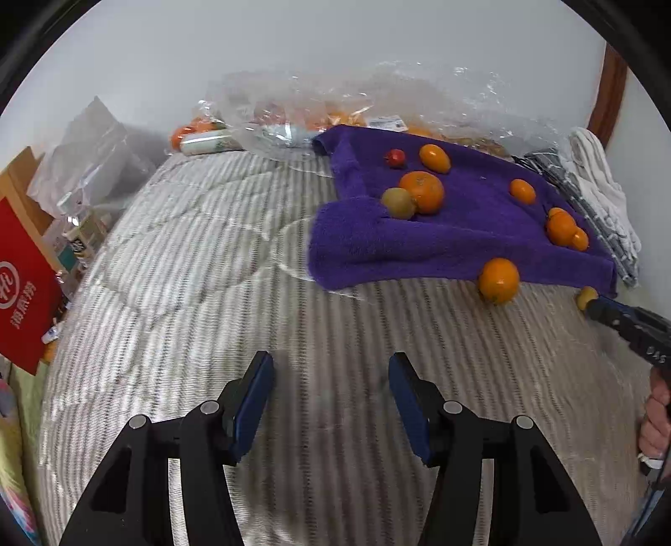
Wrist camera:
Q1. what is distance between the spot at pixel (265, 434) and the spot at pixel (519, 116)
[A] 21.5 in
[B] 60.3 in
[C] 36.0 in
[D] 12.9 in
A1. [A] 21.5 in

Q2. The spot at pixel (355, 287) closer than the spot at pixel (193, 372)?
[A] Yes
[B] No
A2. [B] No

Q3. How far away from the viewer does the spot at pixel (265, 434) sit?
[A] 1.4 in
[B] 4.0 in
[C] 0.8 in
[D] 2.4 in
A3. [B] 4.0 in

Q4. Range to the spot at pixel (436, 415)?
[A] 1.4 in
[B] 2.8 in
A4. [B] 2.8 in

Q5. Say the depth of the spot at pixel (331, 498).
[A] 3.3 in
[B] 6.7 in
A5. [A] 3.3 in

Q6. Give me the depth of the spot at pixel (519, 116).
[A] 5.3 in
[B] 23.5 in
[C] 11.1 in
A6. [C] 11.1 in

